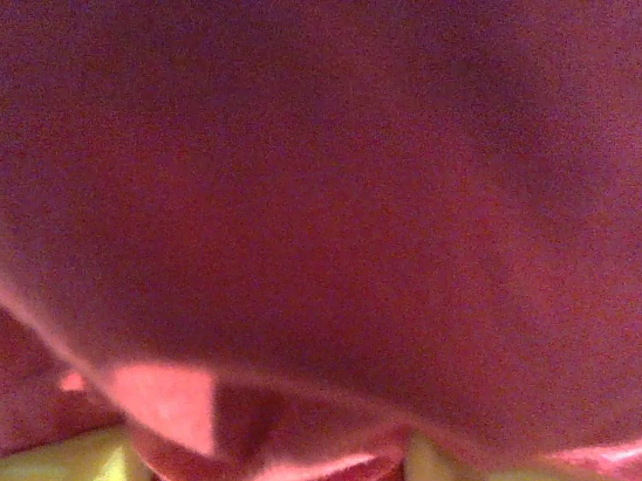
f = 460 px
Input: how much to move the arm left or right and up or down so it lines up with the red t-shirt located at (281, 233)
Output: Right by 1 millimetre, up by 47 millimetres
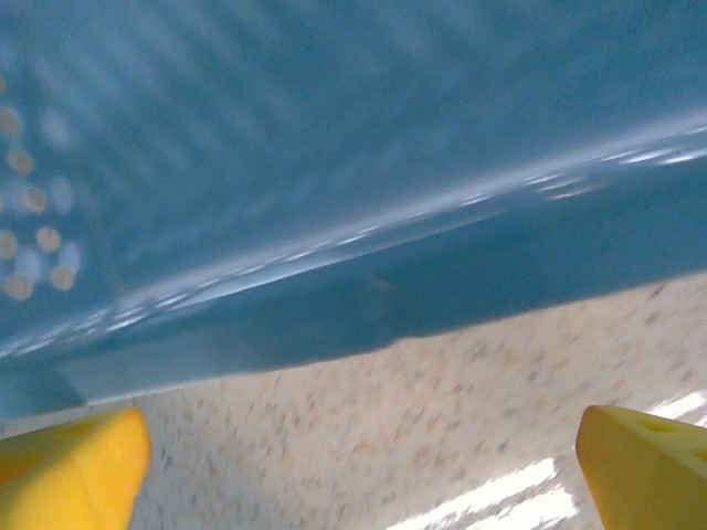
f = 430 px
Input: how much to move the arm left or right and up or down so it lines up with the basket located at (330, 166)
Output: Left by 10 millimetres, up by 39 millimetres
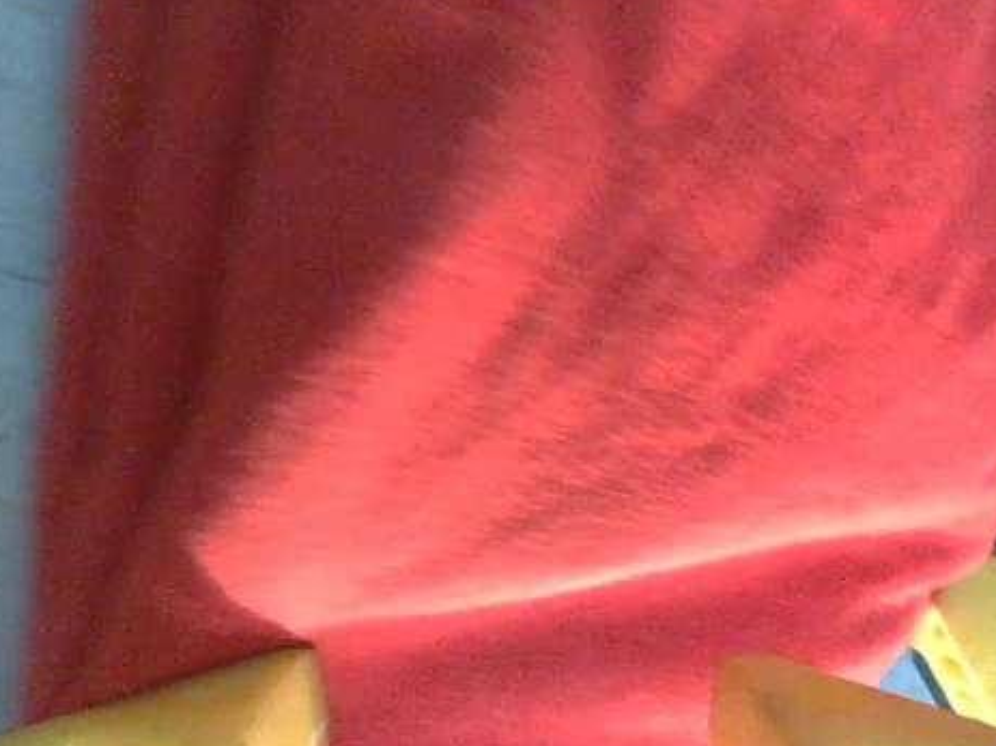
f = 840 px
Input: how much to move the arm left or right and up or down so it lines up with the cloth located at (631, 306)
Output: Right by 13 millimetres, up by 40 millimetres
